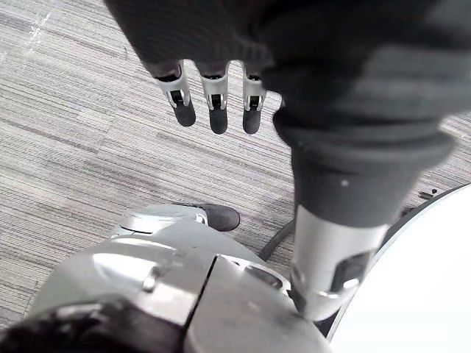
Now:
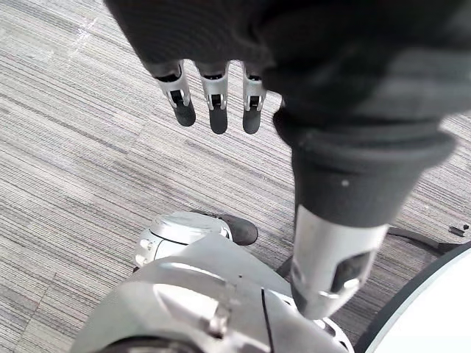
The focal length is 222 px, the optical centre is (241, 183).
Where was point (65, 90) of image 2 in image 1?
[23, 92]
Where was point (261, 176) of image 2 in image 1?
[238, 162]
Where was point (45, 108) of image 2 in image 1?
[4, 113]
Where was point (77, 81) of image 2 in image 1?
[35, 82]
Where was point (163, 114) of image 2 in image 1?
[130, 108]
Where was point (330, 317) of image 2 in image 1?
hidden
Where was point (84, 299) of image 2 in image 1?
hidden
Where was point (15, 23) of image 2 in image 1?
out of view
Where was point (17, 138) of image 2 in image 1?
out of view
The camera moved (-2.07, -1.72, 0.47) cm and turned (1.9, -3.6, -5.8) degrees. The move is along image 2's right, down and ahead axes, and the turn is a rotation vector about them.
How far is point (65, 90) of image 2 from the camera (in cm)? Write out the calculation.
Same point in image 1: (23, 92)
Lens distortion: small
With the camera's turn undone = (23, 92) rotated by (-1.9, 3.6, 5.8) degrees = (61, 86)
Parallax in x = 61 - 65 = -4 px, too small to triangulate
Depth ≈ 61.6 cm
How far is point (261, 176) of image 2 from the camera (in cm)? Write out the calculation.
Same point in image 1: (238, 162)
Lens distortion: small
With the camera's turn undone = (238, 162) rotated by (-1.9, 3.6, 5.8) degrees = (254, 170)
Parallax in x = 254 - 261 = -7 px, too small to triangulate
Depth ≈ 60.7 cm
